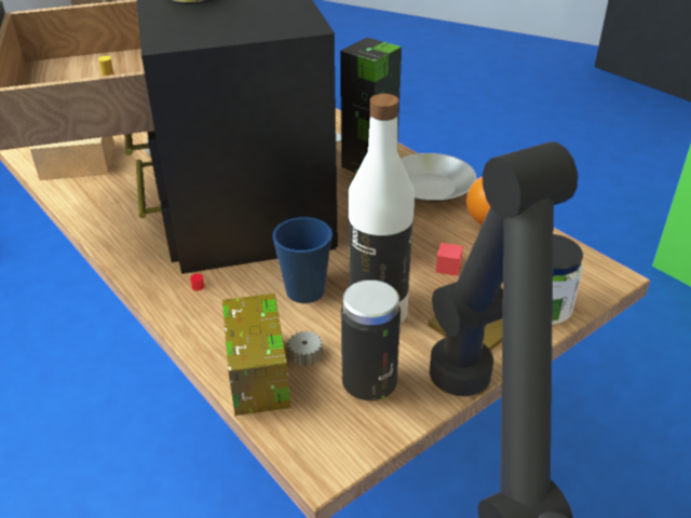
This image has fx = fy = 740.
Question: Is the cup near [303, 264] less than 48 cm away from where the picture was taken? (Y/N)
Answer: N

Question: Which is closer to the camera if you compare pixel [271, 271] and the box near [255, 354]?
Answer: box near [255, 354]

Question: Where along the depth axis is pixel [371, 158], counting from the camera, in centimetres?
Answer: 82.2

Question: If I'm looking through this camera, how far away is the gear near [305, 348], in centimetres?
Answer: 89.3

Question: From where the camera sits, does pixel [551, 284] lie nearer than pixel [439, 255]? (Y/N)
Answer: Y

